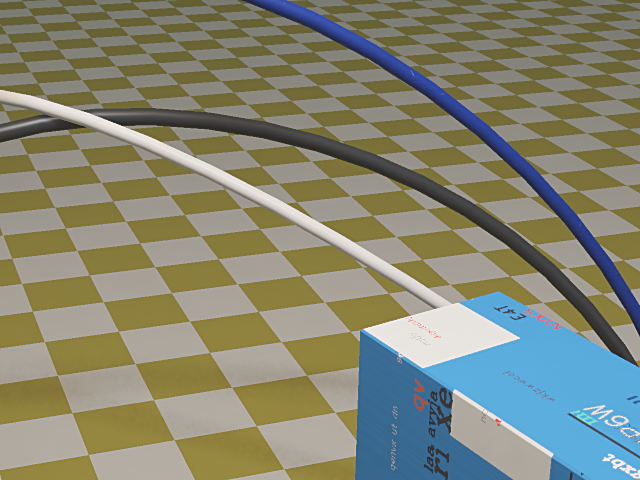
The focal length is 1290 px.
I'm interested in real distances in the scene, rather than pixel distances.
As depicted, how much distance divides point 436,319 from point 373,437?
0.155ft

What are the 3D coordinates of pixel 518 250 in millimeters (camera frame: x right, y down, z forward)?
(98, 5, 641)

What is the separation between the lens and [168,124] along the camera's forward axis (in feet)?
1.898

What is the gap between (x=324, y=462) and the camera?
73.2 centimetres

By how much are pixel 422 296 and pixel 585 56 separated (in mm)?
1140

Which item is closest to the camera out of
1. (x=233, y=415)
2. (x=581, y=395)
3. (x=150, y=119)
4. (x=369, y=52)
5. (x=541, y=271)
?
(x=581, y=395)

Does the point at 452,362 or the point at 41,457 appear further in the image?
the point at 41,457

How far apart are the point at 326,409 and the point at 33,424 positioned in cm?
17.5

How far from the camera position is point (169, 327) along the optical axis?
88.9cm

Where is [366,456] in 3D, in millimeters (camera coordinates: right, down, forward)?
(17, 77, 463)

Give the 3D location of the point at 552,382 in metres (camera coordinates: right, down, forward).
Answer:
(0.075, 0.046, 0.416)

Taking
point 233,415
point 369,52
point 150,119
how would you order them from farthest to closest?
point 233,415, point 150,119, point 369,52

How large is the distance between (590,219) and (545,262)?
469mm

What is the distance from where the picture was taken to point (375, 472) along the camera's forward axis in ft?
1.508

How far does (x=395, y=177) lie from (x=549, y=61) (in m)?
1.029

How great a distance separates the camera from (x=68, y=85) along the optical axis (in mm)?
1455

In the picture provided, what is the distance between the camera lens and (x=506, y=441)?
0.392 metres

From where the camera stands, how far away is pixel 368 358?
449 millimetres

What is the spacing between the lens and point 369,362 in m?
0.449

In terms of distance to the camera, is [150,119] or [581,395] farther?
[150,119]

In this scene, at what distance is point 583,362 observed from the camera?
1.408 ft

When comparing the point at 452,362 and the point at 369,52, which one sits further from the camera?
the point at 369,52

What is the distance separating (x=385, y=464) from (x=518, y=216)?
670 mm
